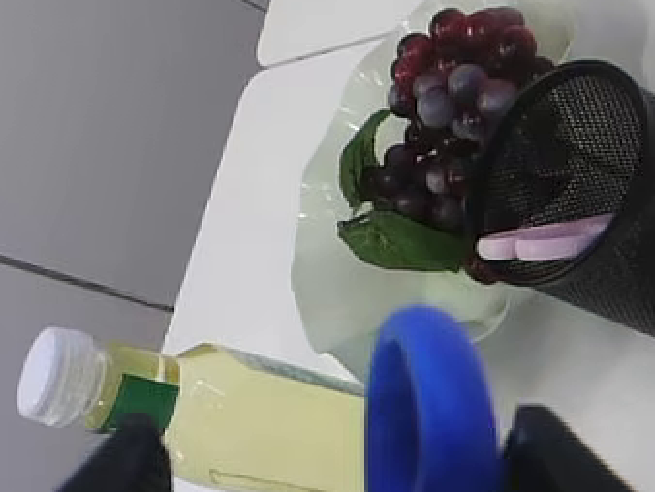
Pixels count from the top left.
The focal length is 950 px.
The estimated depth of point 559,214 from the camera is 378 mm.
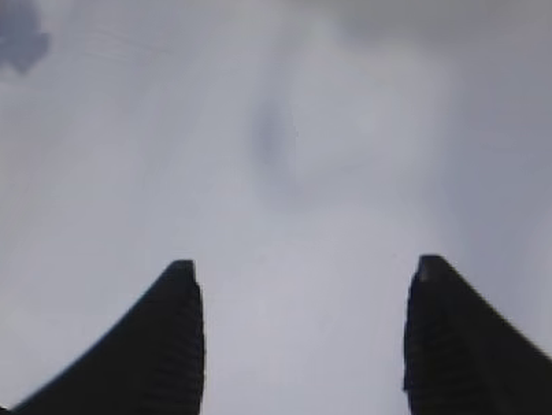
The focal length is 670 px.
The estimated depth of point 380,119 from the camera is 338 mm.
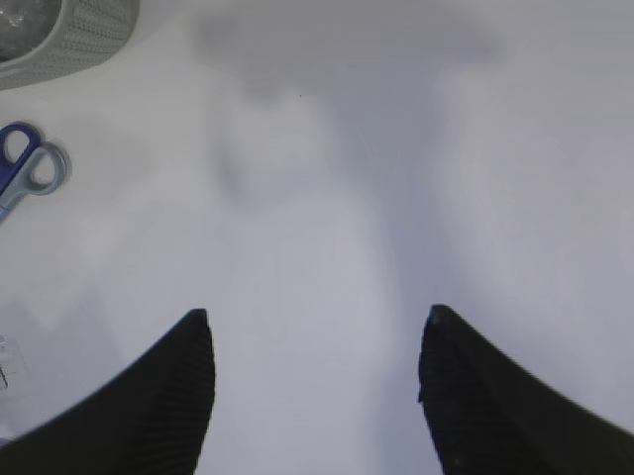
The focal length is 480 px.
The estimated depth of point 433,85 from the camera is 298 mm.
